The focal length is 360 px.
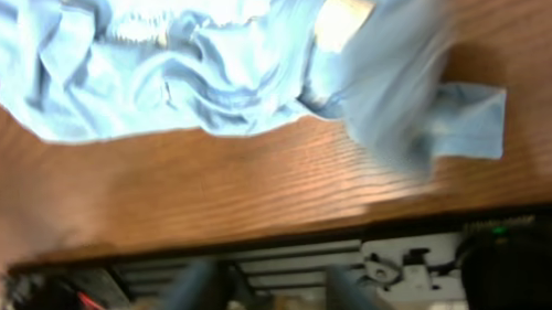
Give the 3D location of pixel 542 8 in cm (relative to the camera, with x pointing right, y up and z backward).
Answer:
(15.3, 8.4, -20.6)

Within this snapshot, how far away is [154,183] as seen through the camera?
14.28 inches

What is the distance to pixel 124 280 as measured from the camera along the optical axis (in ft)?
1.470

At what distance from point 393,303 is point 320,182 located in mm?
135

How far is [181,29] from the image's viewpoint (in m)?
0.259

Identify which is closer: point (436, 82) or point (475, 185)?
point (436, 82)

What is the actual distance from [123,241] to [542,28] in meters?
0.440

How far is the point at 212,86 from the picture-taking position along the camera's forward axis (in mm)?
259

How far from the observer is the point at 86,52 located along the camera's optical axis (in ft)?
0.922

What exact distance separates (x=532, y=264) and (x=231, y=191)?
243mm

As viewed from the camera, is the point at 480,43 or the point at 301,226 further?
the point at 301,226

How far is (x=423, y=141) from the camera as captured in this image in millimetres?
243

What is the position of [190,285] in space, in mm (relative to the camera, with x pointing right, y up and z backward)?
(-18, -28, -77)

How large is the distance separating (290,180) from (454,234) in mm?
132

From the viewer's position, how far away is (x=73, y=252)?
468 millimetres

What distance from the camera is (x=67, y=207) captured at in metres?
0.424

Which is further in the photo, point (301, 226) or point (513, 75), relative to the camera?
point (301, 226)

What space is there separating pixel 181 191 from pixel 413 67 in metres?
0.244

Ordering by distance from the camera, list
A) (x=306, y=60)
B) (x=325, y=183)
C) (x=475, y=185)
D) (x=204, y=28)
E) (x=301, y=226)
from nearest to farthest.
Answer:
(x=306, y=60)
(x=204, y=28)
(x=475, y=185)
(x=325, y=183)
(x=301, y=226)

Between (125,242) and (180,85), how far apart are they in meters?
0.253

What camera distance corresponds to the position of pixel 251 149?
1.018 ft

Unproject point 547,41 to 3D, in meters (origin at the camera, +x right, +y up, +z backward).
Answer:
(0.161, 0.067, -0.213)

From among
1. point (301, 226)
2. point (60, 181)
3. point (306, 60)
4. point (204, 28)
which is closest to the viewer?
point (306, 60)
